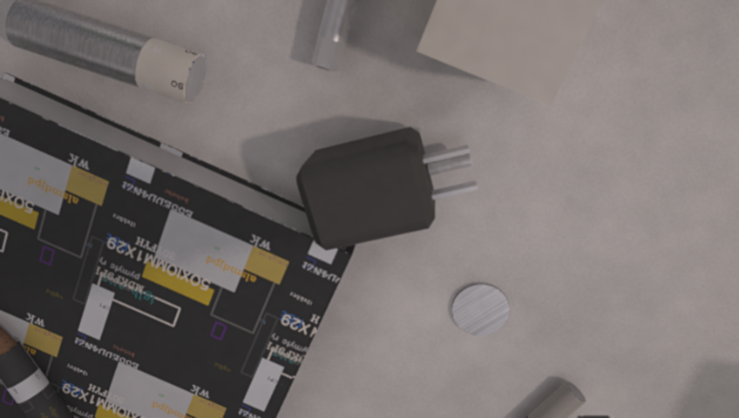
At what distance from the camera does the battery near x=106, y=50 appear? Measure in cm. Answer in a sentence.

The battery near x=106, y=50 is at a depth of 20.4 centimetres.

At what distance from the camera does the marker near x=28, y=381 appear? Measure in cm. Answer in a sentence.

The marker near x=28, y=381 is at a depth of 22.9 centimetres.

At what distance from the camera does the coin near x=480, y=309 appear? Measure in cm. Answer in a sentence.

The coin near x=480, y=309 is at a depth of 23.7 centimetres.

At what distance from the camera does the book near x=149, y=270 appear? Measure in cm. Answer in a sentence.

The book near x=149, y=270 is at a depth of 22.1 centimetres.

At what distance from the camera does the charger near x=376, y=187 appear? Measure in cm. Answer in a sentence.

The charger near x=376, y=187 is at a depth of 19.2 centimetres.

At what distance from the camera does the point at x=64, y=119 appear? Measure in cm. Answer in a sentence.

The point at x=64, y=119 is at a depth of 21.8 centimetres.

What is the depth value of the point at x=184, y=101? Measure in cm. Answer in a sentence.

Relative to the camera, the point at x=184, y=101 sits at a depth of 21.1 centimetres.

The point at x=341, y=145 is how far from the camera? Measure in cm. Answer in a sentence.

In this image, the depth of the point at x=341, y=145 is roughly 21.4 centimetres.

